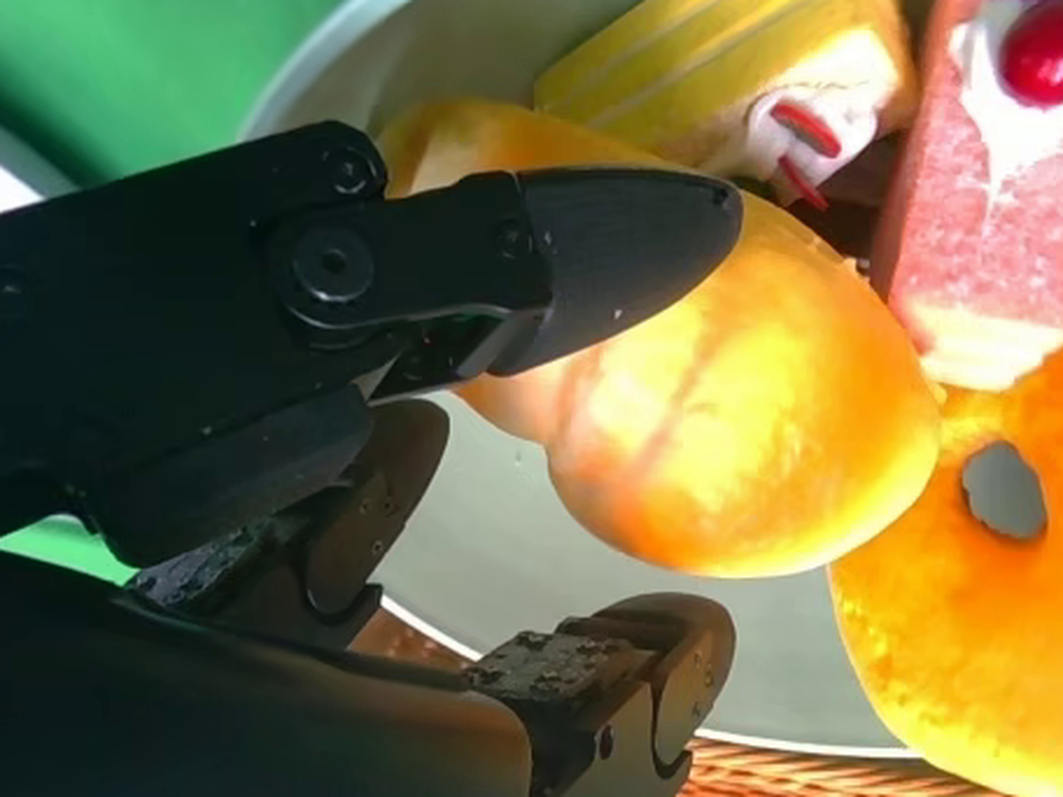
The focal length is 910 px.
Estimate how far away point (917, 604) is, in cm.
17.6
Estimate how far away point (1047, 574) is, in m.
0.151
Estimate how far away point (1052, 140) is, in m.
0.126
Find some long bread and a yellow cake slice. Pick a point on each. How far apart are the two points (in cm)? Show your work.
Long bread: at (742, 408), depth ≈ 12.3 cm
Yellow cake slice: at (742, 52), depth ≈ 14.2 cm
Offset in the image plane ≈ 5.9 cm
Depth offset = 14.2 − 12.3 = 1.9 cm
Total distance = √(offset in the image plane² + depth offset²) = √(5.9² + 1.9²) = 6.2 cm
